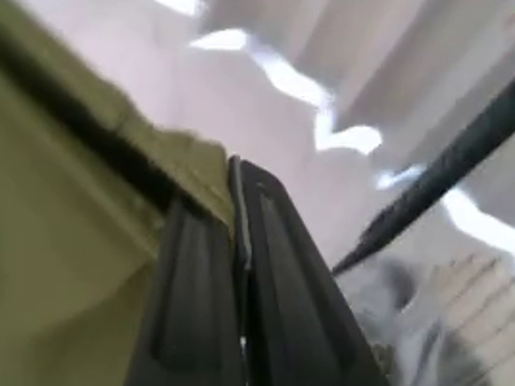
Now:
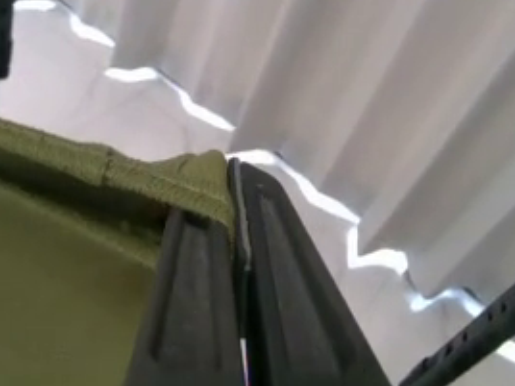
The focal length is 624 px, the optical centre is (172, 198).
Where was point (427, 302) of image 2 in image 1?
[394, 179]
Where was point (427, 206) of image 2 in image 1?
[396, 82]
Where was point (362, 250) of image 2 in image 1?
[334, 128]
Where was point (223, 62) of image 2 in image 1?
out of view
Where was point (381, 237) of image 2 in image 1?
[352, 113]
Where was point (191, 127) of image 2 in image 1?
[159, 15]
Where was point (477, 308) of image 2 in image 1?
hidden
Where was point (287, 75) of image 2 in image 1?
out of view
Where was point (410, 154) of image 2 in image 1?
[380, 30]
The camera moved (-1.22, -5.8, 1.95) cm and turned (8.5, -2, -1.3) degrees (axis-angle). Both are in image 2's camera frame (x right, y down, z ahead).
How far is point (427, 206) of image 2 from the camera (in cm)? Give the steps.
In image 1: (396, 82)
Lens distortion: small
With the camera's turn undone = (396, 82) rotated by (-8.5, 2, 1.3) degrees = (419, 180)
Shift in y = 180 - 206 = -26 px
Pixels from centre = 180 - 198 = -18 px
Depth = (focal length * move down - pixels from centre * move ahead) / shift = (624 * (-5.8) - (-18) * 1.95) / (-26) = (-3619.2 - (-35.1)) / (-26) = -3584.1 / (-26) = 137.8 cm
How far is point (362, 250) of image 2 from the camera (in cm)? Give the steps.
In image 1: (334, 128)
Lens distortion: small
With the camera's turn undone = (334, 128) rotated by (-8.5, 2, 1.3) degrees = (357, 225)
Shift in y = 225 - 250 = -25 px
Pixels from centre = 225 - 198 = 27 px
Depth = (focal length * move down - pixels from centre * move ahead) / shift = (624 * (-5.8) - 27 * 1.95) / (-25) = (-3619.2 - 52.65) / (-25) = -3671.85 / (-25) = 146.9 cm
